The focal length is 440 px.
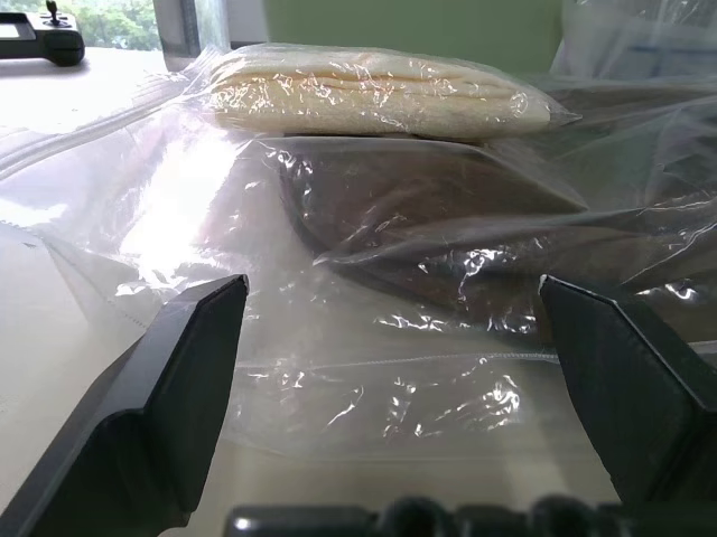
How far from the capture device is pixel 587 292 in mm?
82

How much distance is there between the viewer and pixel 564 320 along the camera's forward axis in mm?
91

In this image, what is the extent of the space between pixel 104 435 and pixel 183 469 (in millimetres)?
16

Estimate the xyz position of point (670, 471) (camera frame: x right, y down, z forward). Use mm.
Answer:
(45, 29, 62)

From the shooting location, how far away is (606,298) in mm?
78

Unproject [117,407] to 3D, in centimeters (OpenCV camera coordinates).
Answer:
(-3.2, 1.9, 5.8)

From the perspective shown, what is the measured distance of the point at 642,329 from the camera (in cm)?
7.1

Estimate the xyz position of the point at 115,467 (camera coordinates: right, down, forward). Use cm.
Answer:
(-3.2, 2.7, 5.8)

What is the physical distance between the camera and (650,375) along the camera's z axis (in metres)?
0.07

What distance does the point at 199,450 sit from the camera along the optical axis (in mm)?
74

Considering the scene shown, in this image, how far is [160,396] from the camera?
2.40 inches

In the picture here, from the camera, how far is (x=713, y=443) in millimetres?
52

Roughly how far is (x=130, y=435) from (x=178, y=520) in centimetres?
2.2

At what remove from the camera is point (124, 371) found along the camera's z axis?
0.06 metres
